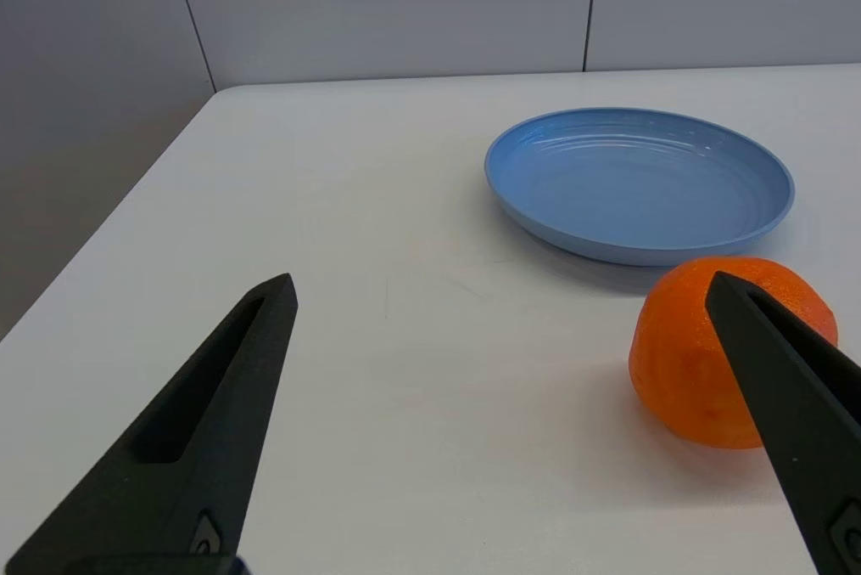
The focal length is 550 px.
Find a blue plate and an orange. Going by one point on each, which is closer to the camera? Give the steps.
Blue plate: pixel (642, 188), depth: about 39.3 cm
Orange: pixel (680, 368), depth: about 21.3 cm
Depths: 21.3 < 39.3
Closer to the camera: orange
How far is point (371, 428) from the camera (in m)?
0.25
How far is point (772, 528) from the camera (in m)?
0.21
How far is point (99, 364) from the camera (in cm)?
28.3
